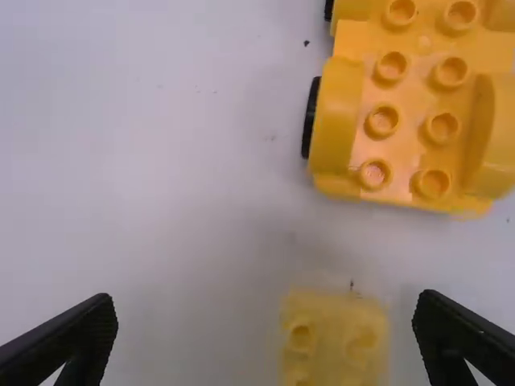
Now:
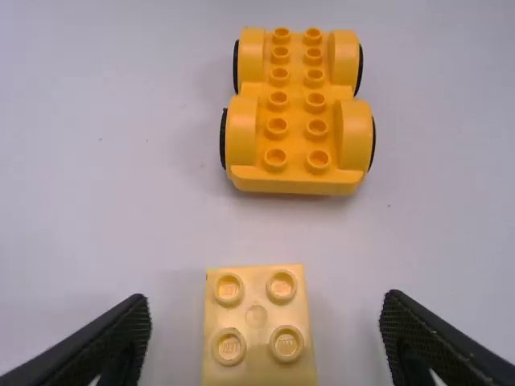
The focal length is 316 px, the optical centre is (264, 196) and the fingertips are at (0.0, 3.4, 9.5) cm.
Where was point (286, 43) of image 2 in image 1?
out of view
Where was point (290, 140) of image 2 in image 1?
[400, 142]
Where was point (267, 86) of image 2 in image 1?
[377, 29]
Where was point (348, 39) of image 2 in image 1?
out of view
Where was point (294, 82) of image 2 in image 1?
[423, 22]
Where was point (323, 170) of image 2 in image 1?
[437, 198]
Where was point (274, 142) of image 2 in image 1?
[377, 144]
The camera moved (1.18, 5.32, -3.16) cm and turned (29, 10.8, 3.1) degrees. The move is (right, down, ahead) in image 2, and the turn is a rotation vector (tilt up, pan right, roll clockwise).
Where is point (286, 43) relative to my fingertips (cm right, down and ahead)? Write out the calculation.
In image 1: out of view, so can't triangulate
Depth by eye ≈ 15.4 cm
Right of the camera = (x − centre x) × depth / focal length = (286 − 264) × 15.4 / 316 = 1.1 cm
Down from the camera = (y − centre y) × depth / focal length = (43 − 196) × 15.4 / 316 = -7.5 cm
From the fingertips = (right, down, depth) − fingertips = (1.1, -7.5, 15.4) − (0.0, 3.4, 9.5) = (1.1, -10.9, 5.9) cm
Would closing now pinch that exact spot? no
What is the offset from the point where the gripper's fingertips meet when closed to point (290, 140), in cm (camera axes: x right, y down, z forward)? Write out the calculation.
In image 1: (400, 142)
Lens distortion: small
Corrected for the turn = (400, 142) rotated by (-29, -10.8, -3.1) degrees = (338, 300)
Parallax in y = 300 − 140 = 160 px
Pixels from centre = 300 − 196 = 104 px
Depth = (focal length × move down − pixels from centre × move ahead) / parallax = (316 × 5.32 − 104 × (-3.16)) / 160 = (1681.12 − (-328.64)) / 160 = 2009.76 / 160 = 12.6 cm
Right of the camera = (x − centre x) × depth / focal length = (290 − 264) × 12.6 / 316 = 1.0 cm
Down from the camera = (y − centre y) × depth / focal length = (140 − 196) × 12.6 / 316 = -2.2 cm
From the fingertips = (right, down, depth) − fingertips = (1.0, -2.2, 12.6) − (0.0, 3.4, 9.5) = (1.0, -5.6, 3.1) cm
Would closing now pinch that exact spot? no
